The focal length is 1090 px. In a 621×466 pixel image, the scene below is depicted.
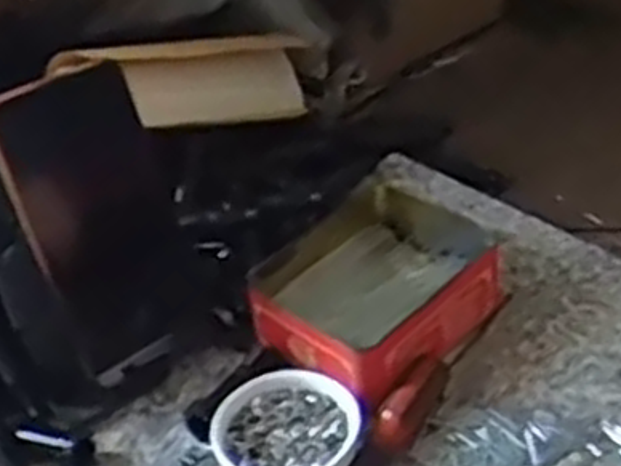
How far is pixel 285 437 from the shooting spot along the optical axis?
57.2 cm

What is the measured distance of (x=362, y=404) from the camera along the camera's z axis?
564 millimetres

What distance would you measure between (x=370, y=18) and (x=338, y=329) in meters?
0.311

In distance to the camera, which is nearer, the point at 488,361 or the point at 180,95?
the point at 488,361

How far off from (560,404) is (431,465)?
3.16 inches

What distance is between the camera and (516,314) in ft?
2.115

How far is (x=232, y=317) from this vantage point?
0.657 metres

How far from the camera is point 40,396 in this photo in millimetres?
621

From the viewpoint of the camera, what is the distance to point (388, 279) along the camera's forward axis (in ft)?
2.234

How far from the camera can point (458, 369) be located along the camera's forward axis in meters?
0.618

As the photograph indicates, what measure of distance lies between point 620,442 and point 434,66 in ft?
1.551

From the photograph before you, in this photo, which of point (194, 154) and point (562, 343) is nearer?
point (562, 343)

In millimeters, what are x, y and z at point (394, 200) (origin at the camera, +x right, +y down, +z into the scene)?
(53, -20, 680)

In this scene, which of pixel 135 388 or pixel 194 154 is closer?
pixel 135 388

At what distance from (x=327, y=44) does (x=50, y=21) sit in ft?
0.738

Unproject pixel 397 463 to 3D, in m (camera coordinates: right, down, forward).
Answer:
(0.045, 0.118, 0.564)

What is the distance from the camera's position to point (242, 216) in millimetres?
670

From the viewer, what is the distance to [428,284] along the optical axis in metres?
0.665

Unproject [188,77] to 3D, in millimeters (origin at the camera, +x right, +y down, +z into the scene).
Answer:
(-83, -105, 741)

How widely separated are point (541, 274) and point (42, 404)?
303 mm

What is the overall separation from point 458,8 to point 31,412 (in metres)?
0.561
